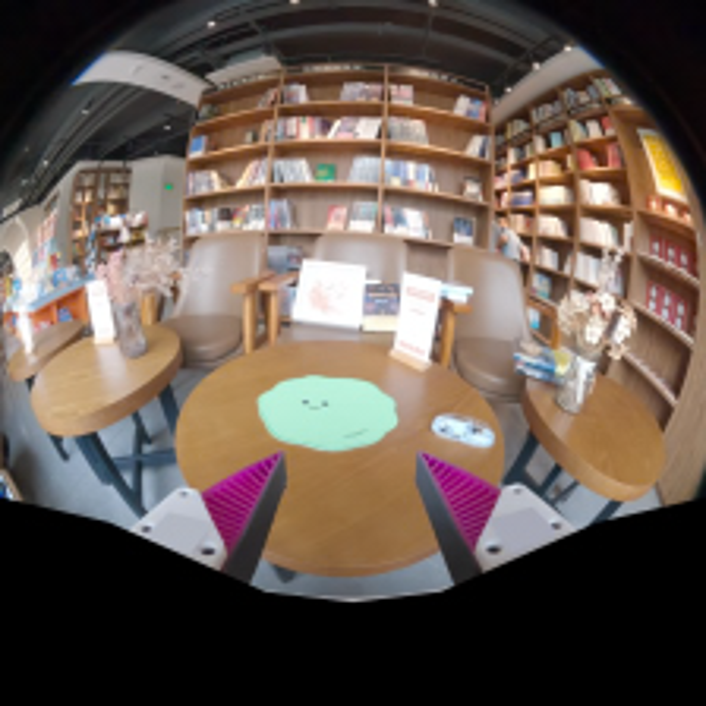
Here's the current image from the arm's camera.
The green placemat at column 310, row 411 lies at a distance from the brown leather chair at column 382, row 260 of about 38 in.
